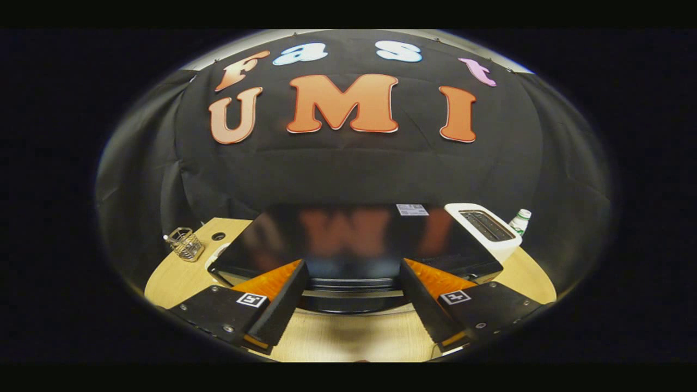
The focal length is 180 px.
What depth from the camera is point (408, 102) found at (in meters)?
0.47

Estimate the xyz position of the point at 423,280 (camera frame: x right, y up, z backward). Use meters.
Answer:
(0.049, -0.062, -0.108)

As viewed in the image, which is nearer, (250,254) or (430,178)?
(250,254)

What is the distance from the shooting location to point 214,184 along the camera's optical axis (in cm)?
63.4

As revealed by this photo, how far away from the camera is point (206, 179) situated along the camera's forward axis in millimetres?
624

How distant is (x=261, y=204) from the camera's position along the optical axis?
0.66 meters

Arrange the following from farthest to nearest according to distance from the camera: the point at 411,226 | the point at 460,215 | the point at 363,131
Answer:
the point at 363,131
the point at 460,215
the point at 411,226

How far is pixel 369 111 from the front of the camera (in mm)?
485

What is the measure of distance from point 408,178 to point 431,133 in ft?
0.66

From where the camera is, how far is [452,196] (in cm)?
61.2

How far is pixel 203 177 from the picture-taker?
616 mm

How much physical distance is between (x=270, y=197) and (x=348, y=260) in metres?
0.57

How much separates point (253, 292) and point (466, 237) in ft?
0.85

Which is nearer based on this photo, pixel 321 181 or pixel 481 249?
pixel 481 249

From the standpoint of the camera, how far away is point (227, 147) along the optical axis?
54.8 cm

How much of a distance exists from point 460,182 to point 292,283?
2.211 ft

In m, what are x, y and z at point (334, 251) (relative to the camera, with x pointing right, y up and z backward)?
(-0.022, -0.064, -0.197)

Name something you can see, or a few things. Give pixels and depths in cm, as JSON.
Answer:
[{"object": "toaster oven", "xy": [349, 245], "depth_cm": 21.0}]
